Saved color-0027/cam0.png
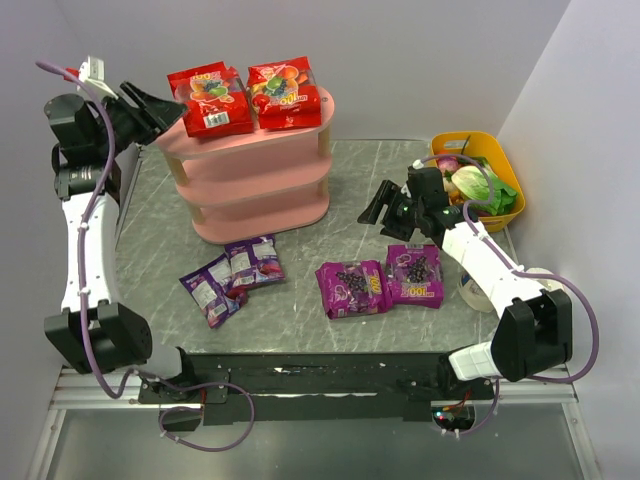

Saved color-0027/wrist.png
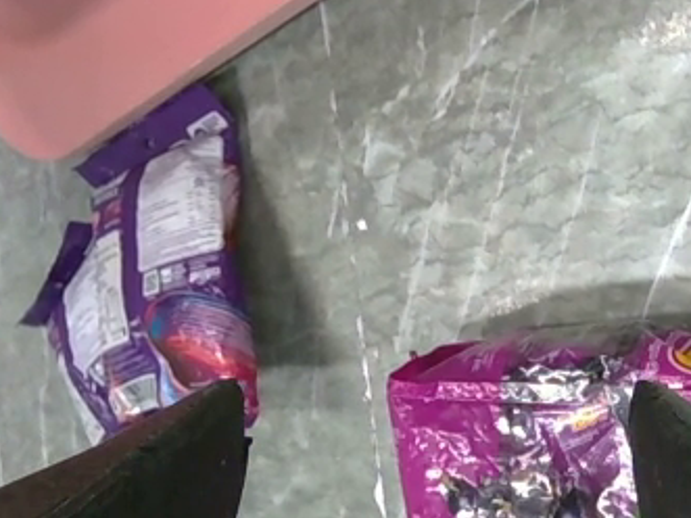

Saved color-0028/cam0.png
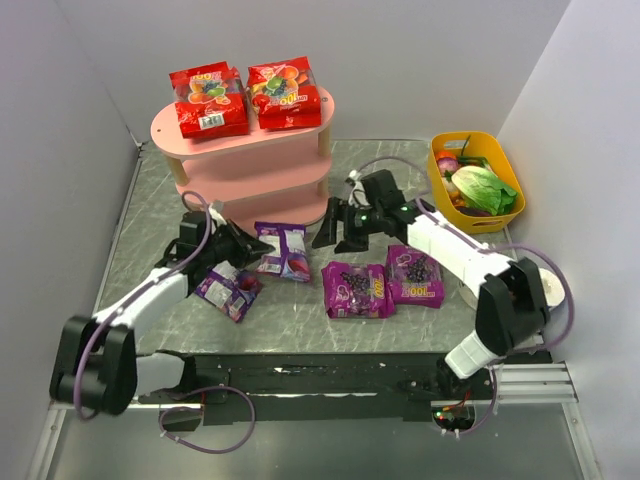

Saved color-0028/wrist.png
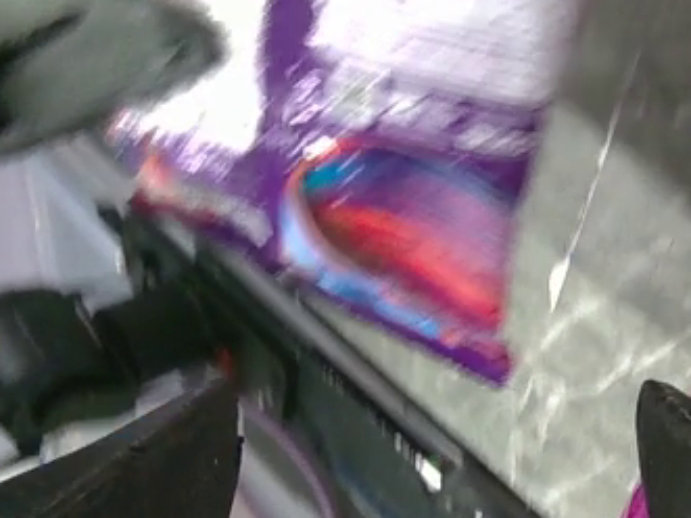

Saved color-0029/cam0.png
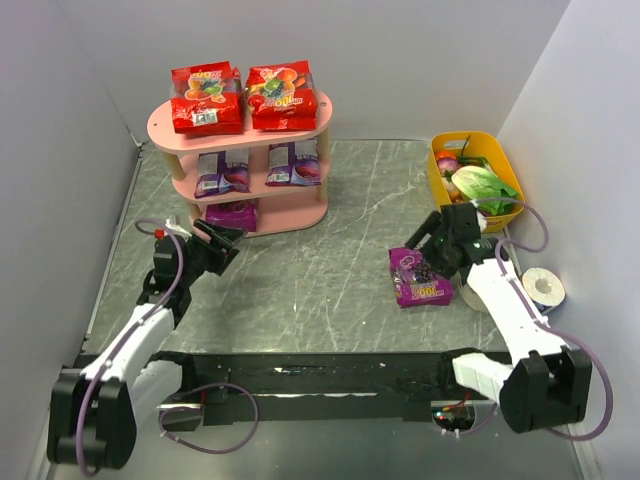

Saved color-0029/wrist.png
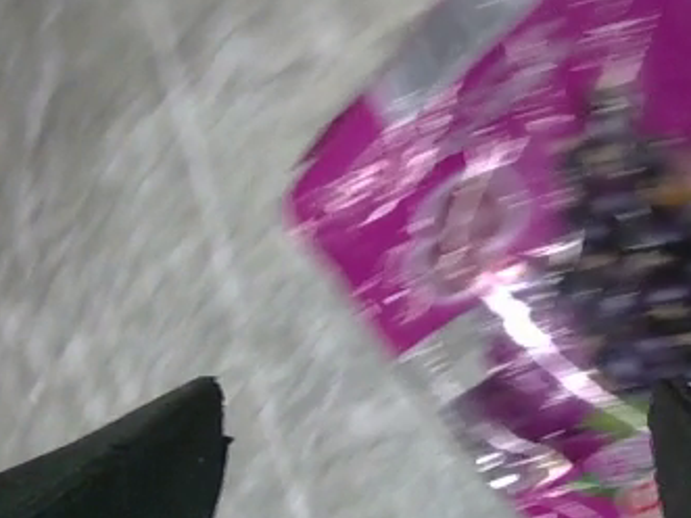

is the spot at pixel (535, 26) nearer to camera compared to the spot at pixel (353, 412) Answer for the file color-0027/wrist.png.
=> yep
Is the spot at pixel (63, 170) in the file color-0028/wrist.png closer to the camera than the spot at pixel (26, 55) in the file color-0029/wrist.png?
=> nope
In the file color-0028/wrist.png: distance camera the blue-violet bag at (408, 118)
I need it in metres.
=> 0.197
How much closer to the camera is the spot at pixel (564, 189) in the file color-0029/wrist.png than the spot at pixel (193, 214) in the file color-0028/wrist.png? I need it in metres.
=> 0.066
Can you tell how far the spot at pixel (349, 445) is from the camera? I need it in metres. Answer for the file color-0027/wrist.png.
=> 0.421
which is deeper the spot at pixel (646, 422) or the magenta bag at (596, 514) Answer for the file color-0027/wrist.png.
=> magenta bag at (596, 514)
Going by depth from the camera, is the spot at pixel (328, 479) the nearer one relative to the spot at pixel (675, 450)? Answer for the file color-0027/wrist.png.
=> nope
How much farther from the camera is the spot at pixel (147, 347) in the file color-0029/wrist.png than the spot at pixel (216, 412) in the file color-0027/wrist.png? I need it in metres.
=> 0.235
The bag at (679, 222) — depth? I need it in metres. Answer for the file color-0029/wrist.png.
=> 0.172
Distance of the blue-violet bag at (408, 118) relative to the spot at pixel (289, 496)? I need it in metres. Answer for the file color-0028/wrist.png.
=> 0.419
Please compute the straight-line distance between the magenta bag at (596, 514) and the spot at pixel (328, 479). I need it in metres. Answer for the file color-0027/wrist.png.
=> 0.213
